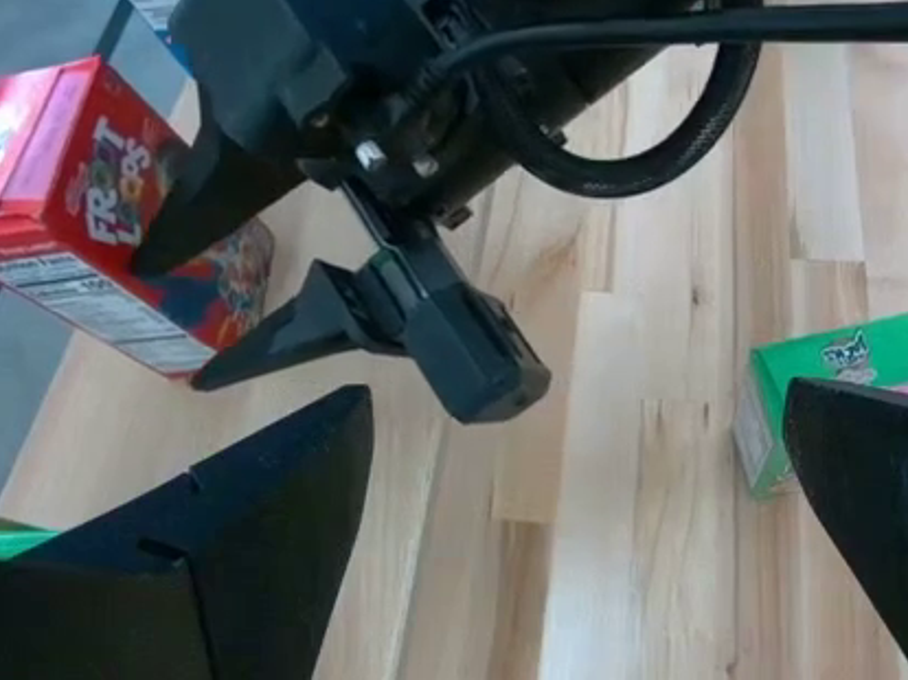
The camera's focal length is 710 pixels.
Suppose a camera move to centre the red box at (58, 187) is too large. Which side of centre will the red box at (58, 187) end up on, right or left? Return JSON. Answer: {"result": "right"}
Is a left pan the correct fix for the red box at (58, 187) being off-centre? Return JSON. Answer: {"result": "yes"}
